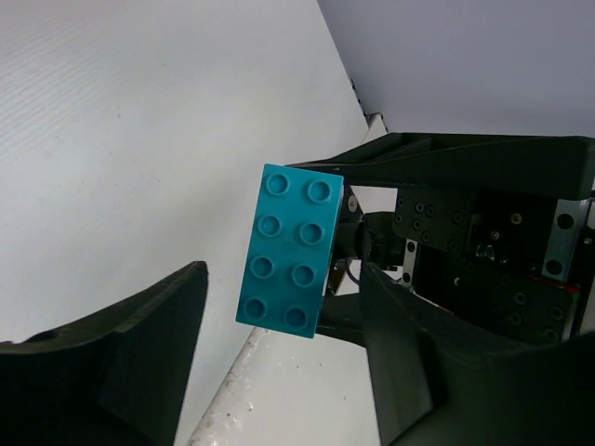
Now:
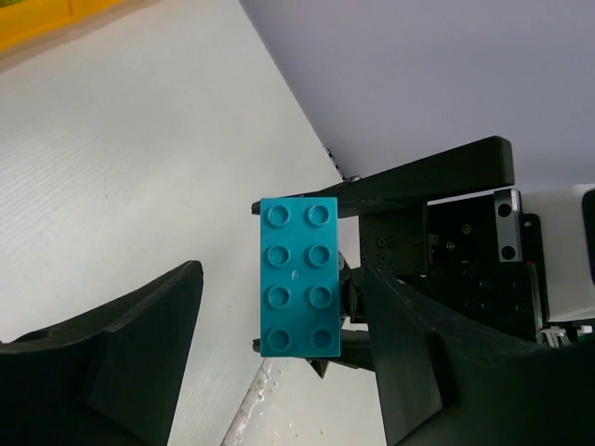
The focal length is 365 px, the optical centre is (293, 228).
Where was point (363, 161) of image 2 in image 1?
[388, 97]
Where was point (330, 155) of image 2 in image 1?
[353, 87]
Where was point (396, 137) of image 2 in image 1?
[428, 74]
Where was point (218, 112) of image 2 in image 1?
[241, 27]
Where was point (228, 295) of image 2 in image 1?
[241, 231]
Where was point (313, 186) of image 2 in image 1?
[334, 120]
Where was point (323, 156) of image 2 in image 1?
[346, 88]
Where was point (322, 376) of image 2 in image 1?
hidden
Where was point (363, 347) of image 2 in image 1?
moved
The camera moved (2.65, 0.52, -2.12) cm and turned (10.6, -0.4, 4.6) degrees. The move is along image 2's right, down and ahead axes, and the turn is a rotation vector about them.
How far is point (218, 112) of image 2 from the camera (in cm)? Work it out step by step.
Match in image 1: (241, 27)
Lens distortion: small
Without the rotation = (241, 27) rotated by (-10.6, 0.4, -4.6) degrees = (235, 112)
Parallax in x = 235 - 218 = 17 px
Pixels from centre = 235 - 293 = -58 px
Depth = (focal length * move right - pixels from centre * move ahead) / parallax = (365 * 2.65 - (-58) * (-2.12)) / 17 = (967.25 - 122.96) / 17 = 844.29 / 17 = 49.7 cm
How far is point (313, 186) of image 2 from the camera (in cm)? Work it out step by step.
Match in image 1: (334, 120)
Lens distortion: small
Without the rotation = (334, 120) rotated by (-10.6, 0.4, -4.6) degrees = (329, 187)
Parallax in x = 329 - 313 = 16 px
Pixels from centre = 329 - 293 = 36 px
Depth = (focal length * move right - pixels from centre * move ahead) / parallax = (365 * 2.65 - 36 * (-2.12)) / 16 = (967.25 - (-76.32)) / 16 = 1043.57 / 16 = 65.2 cm
